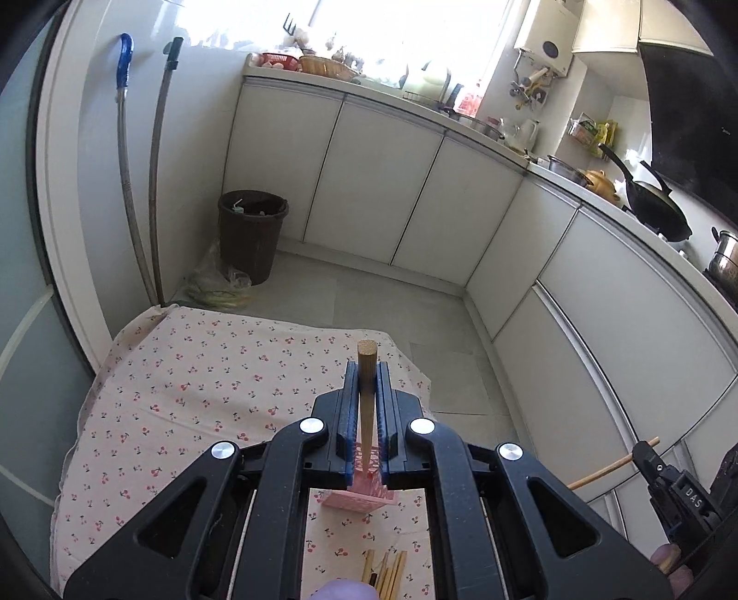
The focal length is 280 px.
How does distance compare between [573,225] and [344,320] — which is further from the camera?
[344,320]

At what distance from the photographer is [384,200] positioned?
108.7cm

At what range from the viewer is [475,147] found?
3.107 ft

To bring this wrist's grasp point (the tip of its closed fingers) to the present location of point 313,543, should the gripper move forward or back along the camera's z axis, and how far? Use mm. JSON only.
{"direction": "forward", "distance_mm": 133}

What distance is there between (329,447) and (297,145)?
1.088m

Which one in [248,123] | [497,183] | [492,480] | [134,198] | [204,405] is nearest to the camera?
[492,480]

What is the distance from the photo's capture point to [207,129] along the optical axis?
68.6cm

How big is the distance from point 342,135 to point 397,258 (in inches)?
22.99

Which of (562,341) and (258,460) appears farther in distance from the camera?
(562,341)

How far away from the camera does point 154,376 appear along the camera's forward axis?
0.361 meters

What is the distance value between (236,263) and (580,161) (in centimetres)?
175.9

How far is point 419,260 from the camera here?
1.270 metres

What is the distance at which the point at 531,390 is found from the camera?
787 millimetres

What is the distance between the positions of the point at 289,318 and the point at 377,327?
326 millimetres

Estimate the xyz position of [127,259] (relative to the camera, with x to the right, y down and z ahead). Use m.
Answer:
(-0.576, -0.100, 0.491)

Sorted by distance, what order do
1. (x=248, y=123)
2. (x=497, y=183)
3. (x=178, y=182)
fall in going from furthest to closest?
(x=497, y=183)
(x=248, y=123)
(x=178, y=182)

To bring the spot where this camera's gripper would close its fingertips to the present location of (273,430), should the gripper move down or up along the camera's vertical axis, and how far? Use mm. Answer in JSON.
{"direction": "down", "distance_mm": 159}

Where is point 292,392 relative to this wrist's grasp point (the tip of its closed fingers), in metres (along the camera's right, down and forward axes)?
(-0.125, 0.114, 0.308)

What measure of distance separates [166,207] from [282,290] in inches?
21.07

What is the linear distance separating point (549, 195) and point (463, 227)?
412mm

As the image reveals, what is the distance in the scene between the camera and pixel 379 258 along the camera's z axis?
4.139 feet

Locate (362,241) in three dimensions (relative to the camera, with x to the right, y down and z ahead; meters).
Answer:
(-0.027, -0.256, 1.201)

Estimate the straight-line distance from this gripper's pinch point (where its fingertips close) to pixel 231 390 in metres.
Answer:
0.360

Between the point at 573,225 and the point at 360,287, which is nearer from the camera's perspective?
the point at 573,225

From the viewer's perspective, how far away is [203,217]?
0.903 metres

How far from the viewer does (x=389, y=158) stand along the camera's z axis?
3.209 feet

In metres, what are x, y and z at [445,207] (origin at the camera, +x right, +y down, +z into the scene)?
(0.318, -0.390, 1.108)
